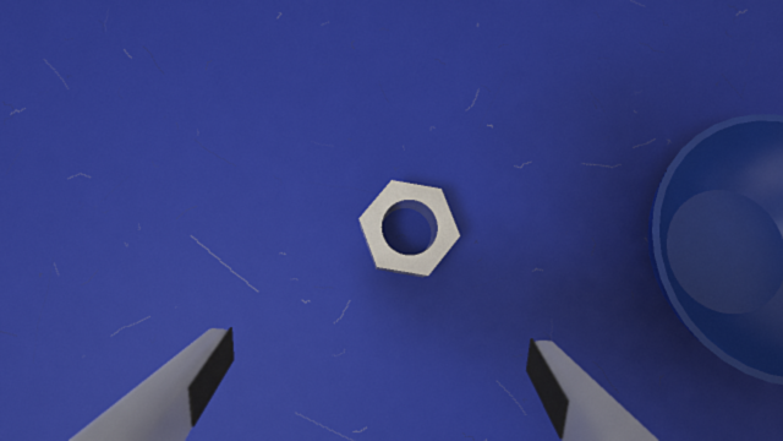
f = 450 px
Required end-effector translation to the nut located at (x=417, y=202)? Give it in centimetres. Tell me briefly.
Roughly 1.4 centimetres right, 1.4 centimetres up and 9.6 centimetres forward.
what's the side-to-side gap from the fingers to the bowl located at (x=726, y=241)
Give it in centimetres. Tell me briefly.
Looks like 16.6 centimetres right.
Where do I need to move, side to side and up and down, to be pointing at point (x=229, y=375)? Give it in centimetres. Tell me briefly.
The move is 7.0 centimetres left and 6.0 centimetres down.
